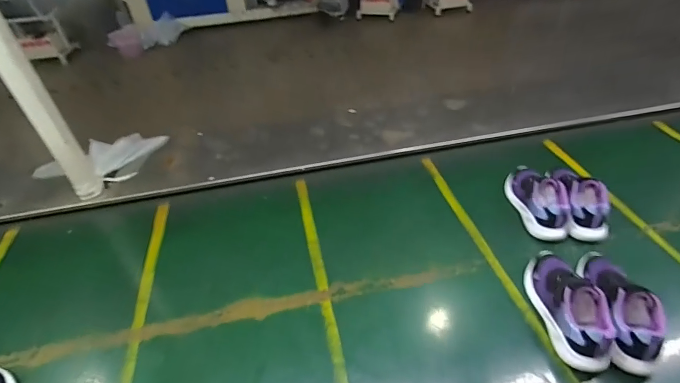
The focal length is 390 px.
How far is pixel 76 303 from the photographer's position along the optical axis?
2.688 ft

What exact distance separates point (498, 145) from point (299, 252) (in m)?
0.632

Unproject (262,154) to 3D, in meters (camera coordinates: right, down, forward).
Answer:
(-0.210, -0.099, 1.047)

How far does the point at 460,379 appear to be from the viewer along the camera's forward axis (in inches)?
24.28

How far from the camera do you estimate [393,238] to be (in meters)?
0.856

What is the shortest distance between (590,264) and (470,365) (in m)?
0.309

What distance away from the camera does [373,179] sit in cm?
95.4

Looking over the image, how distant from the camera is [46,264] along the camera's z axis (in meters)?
0.838

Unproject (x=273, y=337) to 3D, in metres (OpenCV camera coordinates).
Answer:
(-0.115, 0.254, 0.671)

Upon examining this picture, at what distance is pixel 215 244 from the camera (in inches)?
33.83

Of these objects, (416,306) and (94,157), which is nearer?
(416,306)

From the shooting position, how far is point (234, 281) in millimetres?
824

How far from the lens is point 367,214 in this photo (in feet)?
2.950

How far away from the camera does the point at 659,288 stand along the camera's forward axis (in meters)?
0.772

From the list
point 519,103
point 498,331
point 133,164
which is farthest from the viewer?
point 519,103

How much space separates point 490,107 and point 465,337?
974mm

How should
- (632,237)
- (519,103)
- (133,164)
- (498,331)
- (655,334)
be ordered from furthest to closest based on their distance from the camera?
(519,103)
(133,164)
(632,237)
(498,331)
(655,334)

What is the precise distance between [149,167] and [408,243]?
708 mm

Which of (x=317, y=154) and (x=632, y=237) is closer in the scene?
(x=632, y=237)

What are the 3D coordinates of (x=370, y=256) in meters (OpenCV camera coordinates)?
(0.065, 0.141, 0.836)

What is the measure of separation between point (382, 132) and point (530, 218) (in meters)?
0.468

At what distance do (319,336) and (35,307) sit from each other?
591 millimetres

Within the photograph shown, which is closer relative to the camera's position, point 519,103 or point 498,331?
point 498,331
